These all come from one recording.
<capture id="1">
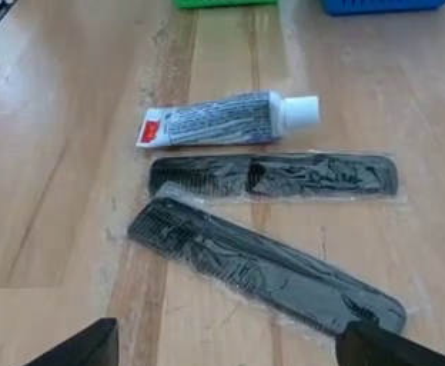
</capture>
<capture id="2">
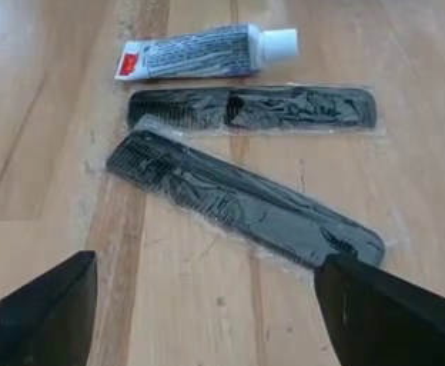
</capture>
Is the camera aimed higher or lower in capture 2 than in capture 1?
Lower

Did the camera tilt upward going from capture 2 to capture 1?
Yes

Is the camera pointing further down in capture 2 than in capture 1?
Yes

